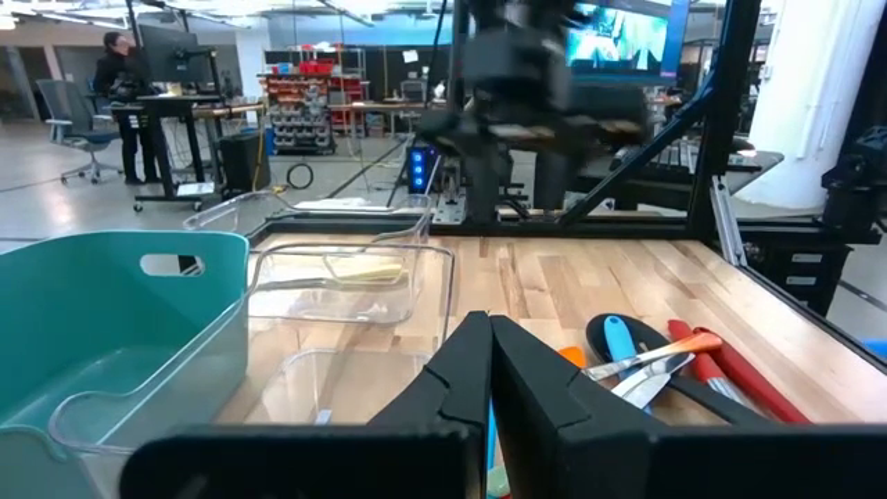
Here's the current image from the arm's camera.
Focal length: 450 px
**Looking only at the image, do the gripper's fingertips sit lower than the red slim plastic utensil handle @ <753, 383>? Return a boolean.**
False.

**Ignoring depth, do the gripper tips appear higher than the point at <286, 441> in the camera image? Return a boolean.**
True.

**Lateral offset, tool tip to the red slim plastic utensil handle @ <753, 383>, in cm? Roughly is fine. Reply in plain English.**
The lateral move that lines the hand up with the red slim plastic utensil handle @ <753, 383> is 24 cm right.

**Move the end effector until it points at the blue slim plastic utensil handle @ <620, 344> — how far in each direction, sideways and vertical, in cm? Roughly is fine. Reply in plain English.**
The in-plane displacement between the gripper axis and the blue slim plastic utensil handle @ <620, 344> amounts to 15 cm right and 16 cm down.

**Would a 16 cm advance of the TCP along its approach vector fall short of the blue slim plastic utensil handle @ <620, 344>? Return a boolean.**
true

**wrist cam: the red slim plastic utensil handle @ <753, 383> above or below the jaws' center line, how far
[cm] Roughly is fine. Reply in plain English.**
Relative to where the jaws point in the wrist view, the red slim plastic utensil handle @ <753, 383> is 17 cm down.

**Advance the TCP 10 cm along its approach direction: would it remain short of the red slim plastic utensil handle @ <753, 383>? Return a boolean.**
true

